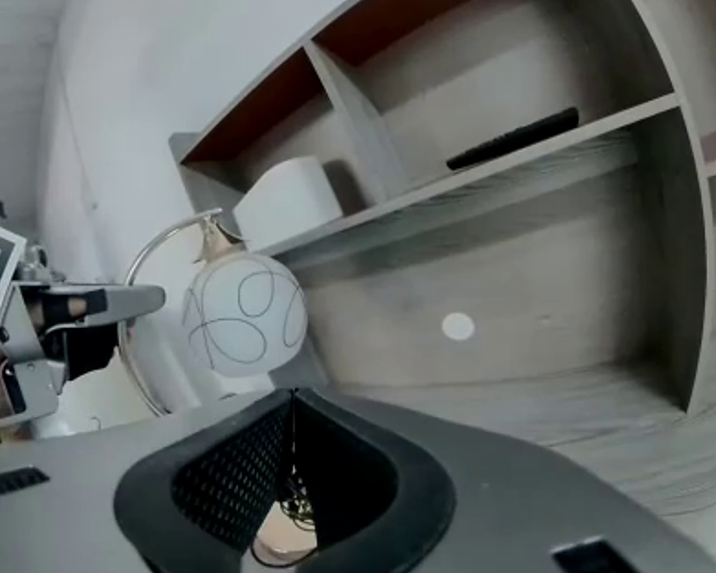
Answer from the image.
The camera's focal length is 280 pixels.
[request] As seen in the photo, which lies farther from the camera: the spot at pixel (535, 218) or the spot at pixel (411, 376)?
[reply] The spot at pixel (411, 376).
[request] Along the viewing direction, how far away is the spot at pixel (176, 352)?
[reply] 38.5 inches.
[request] Judging from the image, how far is the spot at pixel (264, 160) from the spot at pixel (176, 352)?
[reply] 36.0 inches.
[request] How far is the spot at pixel (535, 218) located from the spot at pixel (411, 376)?
[reply] 13.4 inches.
[request] Estimate the distance between the camera and the spot at pixel (455, 202).
[reply] 14.5 inches.
[request] Can you tell how far the spot at pixel (81, 383) is from the camera?
[reply] 25.0 inches.
[request] For the log: distance between the spot at pixel (431, 368) and the spot at pixel (81, 383)?
[reply] 41.3 inches.
[request] Camera-to-spot at pixel (431, 368) range?
[reply] 19.9 inches.
